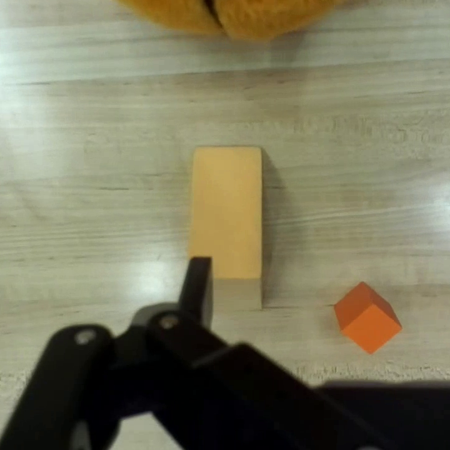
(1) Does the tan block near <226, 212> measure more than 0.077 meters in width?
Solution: No
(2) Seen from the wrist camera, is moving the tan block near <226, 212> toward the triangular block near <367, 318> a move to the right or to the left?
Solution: right
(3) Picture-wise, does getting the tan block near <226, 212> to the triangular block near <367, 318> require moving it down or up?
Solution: down
